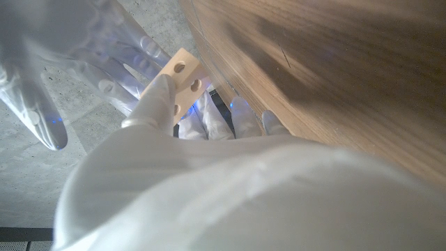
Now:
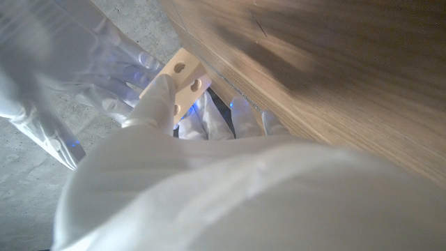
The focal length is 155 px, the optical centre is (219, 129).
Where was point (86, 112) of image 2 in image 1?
[91, 99]
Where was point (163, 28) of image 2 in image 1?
[179, 28]
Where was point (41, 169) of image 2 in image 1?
[37, 147]
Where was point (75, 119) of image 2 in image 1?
[79, 104]
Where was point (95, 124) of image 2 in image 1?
[98, 111]
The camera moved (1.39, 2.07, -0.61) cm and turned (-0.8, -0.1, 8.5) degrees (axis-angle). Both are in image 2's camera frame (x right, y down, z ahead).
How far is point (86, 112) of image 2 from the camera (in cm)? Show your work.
Match in image 1: (91, 99)
Lens distortion: small
Without the rotation = (91, 99) rotated by (0.8, 0.1, -8.5) degrees = (88, 116)
Disparity in y = 116 − 112 = 4 px, too small to triangulate
Depth ≈ 69.3 cm
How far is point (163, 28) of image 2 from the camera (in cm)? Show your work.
Match in image 1: (179, 28)
Lens distortion: small, but non-square pixels can throw off triangulation
Depth ≈ 65.7 cm
